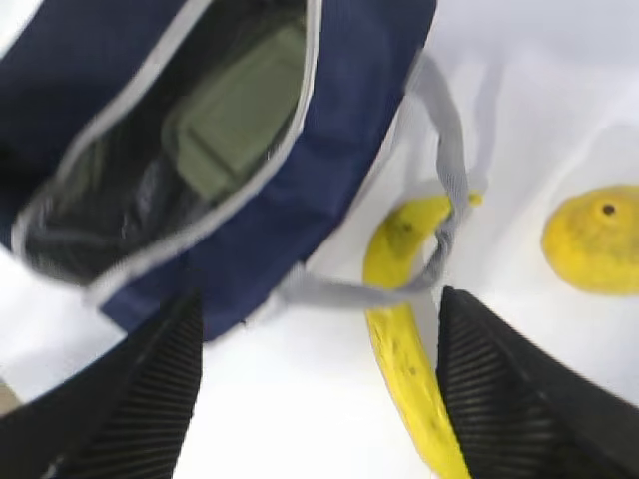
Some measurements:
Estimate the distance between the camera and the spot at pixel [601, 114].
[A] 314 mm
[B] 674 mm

[A]

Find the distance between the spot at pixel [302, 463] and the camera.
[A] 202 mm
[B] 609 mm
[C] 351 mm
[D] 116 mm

[C]

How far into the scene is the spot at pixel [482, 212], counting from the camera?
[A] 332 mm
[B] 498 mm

[A]

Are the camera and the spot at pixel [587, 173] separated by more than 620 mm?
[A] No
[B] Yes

[A]

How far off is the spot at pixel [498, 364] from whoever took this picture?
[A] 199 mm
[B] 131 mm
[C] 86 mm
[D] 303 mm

[C]

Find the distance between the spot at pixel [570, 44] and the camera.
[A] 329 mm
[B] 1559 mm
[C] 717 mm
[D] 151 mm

[A]

